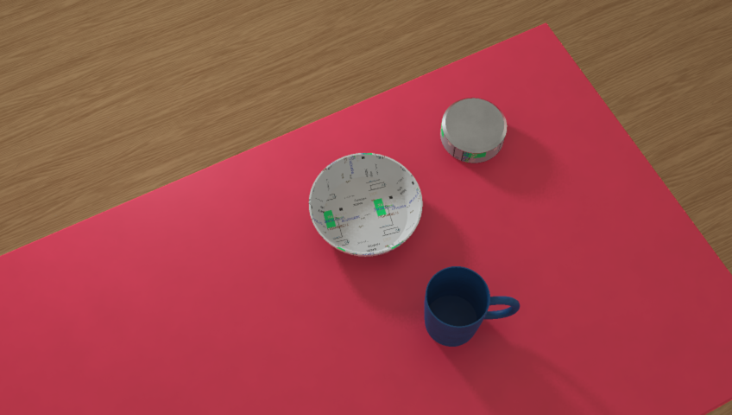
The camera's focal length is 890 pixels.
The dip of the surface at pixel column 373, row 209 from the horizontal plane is 0 deg.
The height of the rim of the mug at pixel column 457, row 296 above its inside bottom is 0.080 metres.
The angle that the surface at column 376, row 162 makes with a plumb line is 20 deg.
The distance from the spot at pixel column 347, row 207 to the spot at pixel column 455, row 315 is 0.197 metres.
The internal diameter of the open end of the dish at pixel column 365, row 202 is 0.138 metres.
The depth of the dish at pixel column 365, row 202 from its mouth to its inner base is 0.033 metres.
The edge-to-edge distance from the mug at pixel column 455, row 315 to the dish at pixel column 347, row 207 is 0.071 metres.
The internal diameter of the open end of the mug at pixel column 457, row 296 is 0.070 metres.
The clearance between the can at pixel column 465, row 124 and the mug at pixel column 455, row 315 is 0.184 metres.
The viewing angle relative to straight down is 26 deg.
